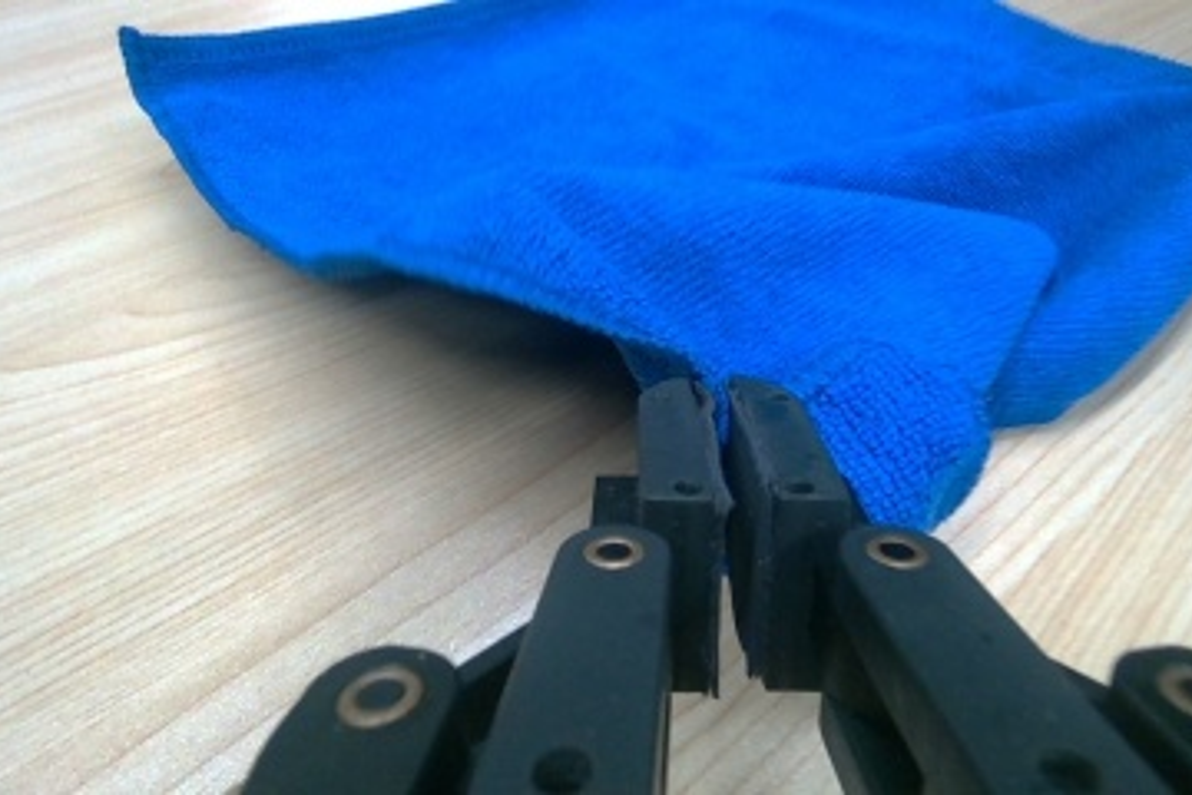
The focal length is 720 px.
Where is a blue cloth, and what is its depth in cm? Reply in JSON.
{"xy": [753, 216], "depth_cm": 14.3}
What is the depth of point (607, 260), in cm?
13.2
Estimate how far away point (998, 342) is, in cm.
14.9
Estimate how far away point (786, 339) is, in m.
0.14
